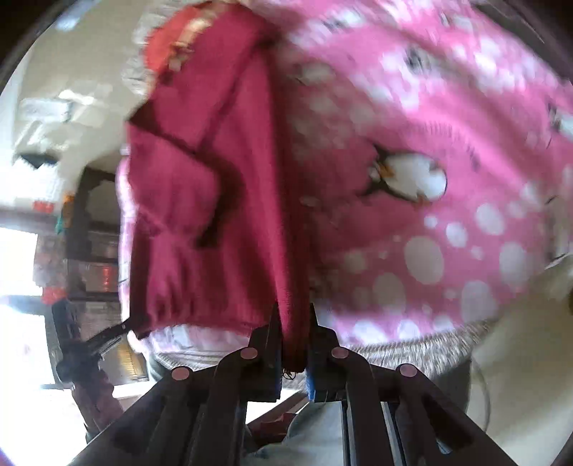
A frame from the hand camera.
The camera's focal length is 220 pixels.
**depth of the pink penguin blanket at (x=448, y=172)
Report lengths in cm. Tell me briefly.**
I'd estimate 8.8 cm.

**As seen in the photo, which lies farther from the camera: the dark red garment at (x=215, y=201) or the spot at (x=135, y=331)? Tell me briefly.**
The spot at (x=135, y=331) lies farther out.

**How do the spot at (x=231, y=208) and the spot at (x=313, y=161) compare, which is closer to the camera? Tell me briefly.**
The spot at (x=313, y=161) is nearer the lens.

**The spot at (x=322, y=156) vs the spot at (x=123, y=375), which is nearer the lens? Tell me briefly.**
the spot at (x=322, y=156)

**Find the distance between the pink penguin blanket at (x=448, y=172) and the dark red garment at (x=215, y=201). Report lengths in cm. Tell me briefly.**
Best guess: 18.5 cm.

